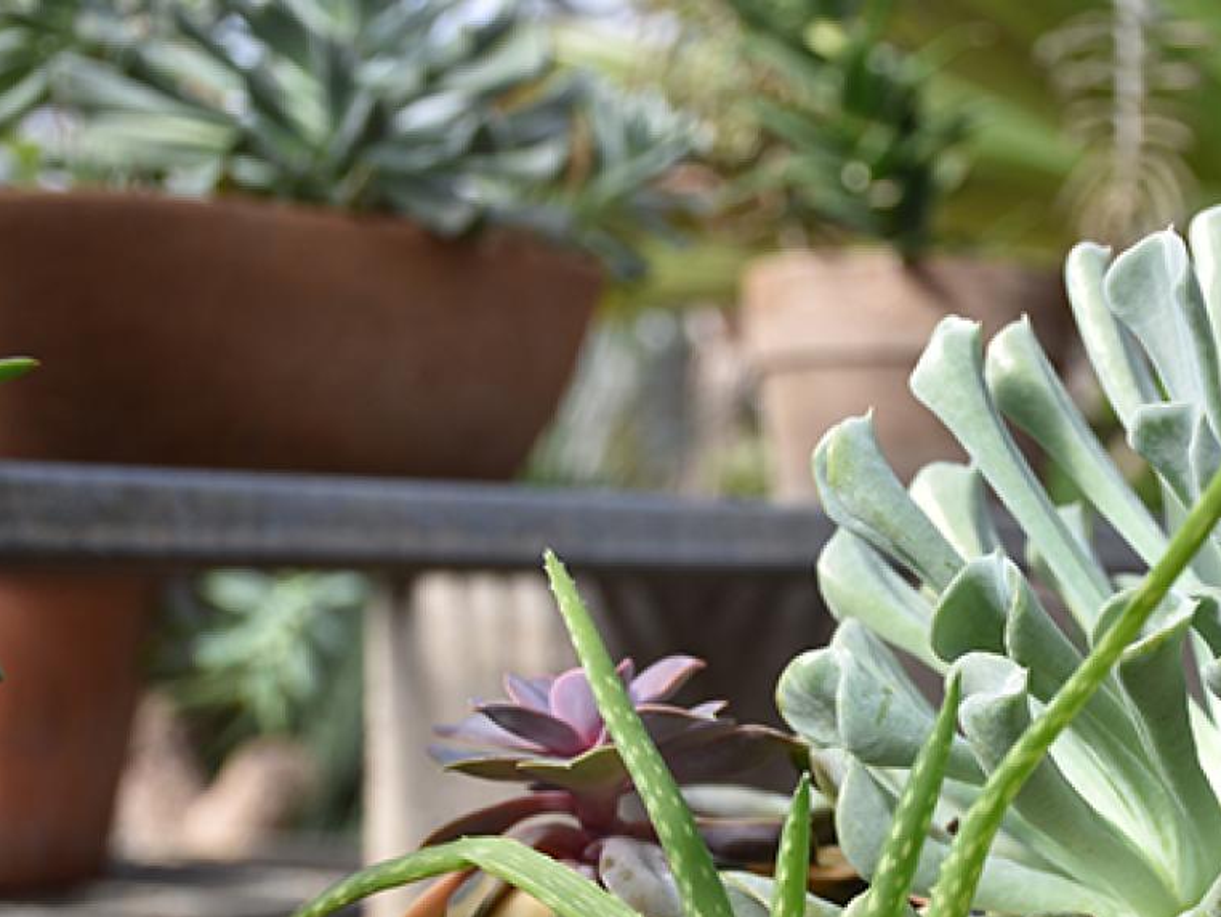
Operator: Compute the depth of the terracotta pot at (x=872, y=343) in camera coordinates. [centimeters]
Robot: 125.6
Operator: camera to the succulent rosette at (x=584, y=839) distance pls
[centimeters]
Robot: 62.1
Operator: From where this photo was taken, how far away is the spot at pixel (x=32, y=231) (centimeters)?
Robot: 95.9
